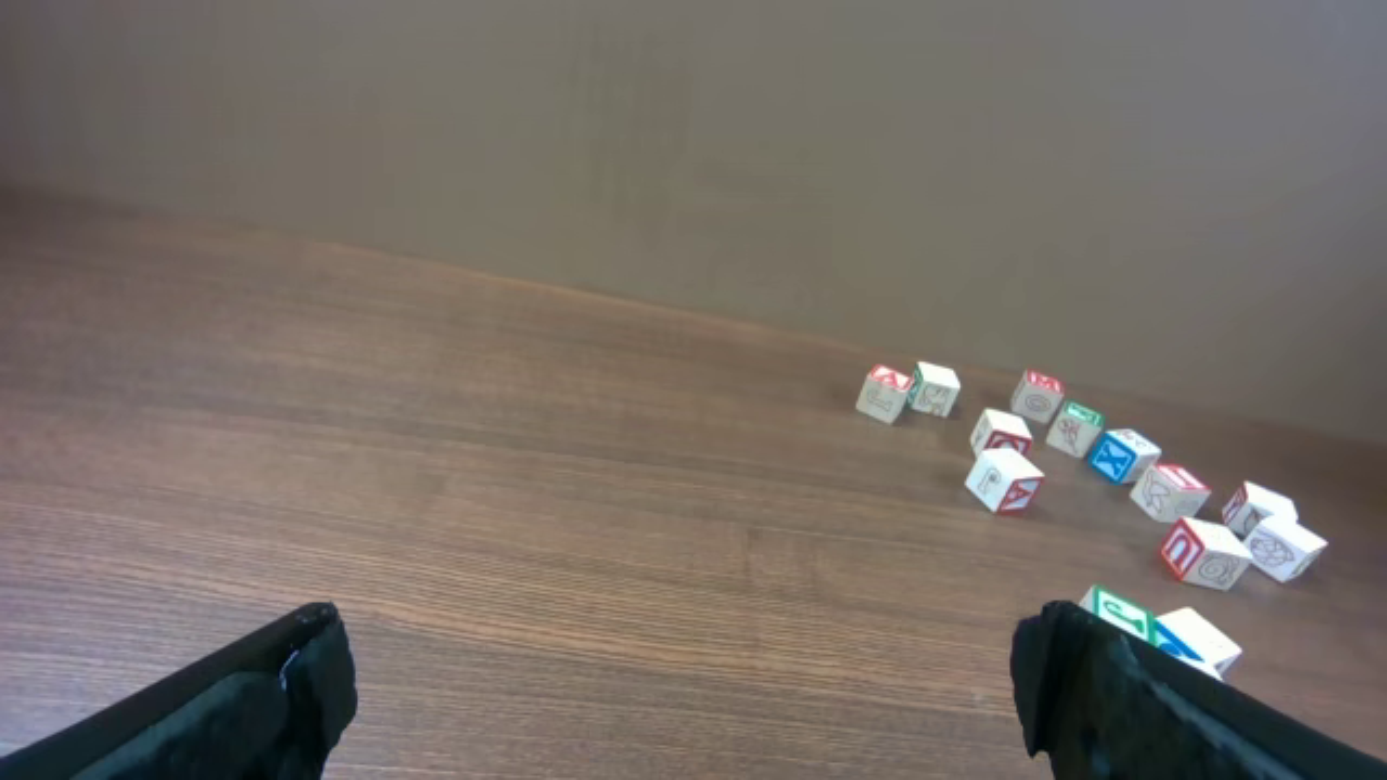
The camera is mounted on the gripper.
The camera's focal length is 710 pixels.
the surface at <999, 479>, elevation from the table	0.9 in.
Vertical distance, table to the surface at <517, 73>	6.4 in.
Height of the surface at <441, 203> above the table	2.0 in.
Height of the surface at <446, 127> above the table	4.4 in.
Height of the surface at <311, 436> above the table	0.0 in.
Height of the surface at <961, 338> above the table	0.9 in.
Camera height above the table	9.7 in.
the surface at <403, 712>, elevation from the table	0.0 in.
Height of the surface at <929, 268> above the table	3.2 in.
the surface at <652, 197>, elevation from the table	3.6 in.
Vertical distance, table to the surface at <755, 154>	5.6 in.
